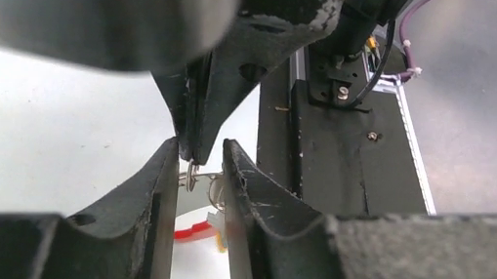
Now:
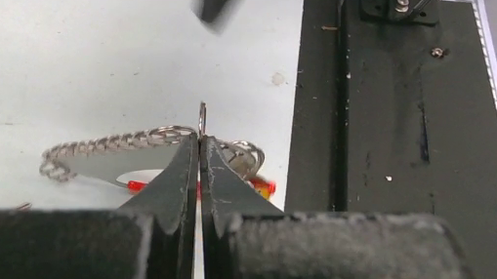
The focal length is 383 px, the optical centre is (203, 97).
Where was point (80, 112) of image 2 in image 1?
[50, 184]
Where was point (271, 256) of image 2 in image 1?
on the gripper
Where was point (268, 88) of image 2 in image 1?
hidden
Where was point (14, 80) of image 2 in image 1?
out of view
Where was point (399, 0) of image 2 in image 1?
[341, 89]
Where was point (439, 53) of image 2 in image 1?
[374, 136]
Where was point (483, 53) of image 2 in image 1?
[407, 137]
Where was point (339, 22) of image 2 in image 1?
[289, 104]
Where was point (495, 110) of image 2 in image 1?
[420, 188]
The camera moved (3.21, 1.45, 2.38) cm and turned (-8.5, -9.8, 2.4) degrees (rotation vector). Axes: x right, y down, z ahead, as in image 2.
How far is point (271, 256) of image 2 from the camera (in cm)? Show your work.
In image 1: it moves with the camera, so can't triangulate
Depth by eye ≈ 3.2 cm
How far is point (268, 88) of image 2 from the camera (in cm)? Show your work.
In image 1: hidden, so can't triangulate
Depth by eye ≈ 32.3 cm
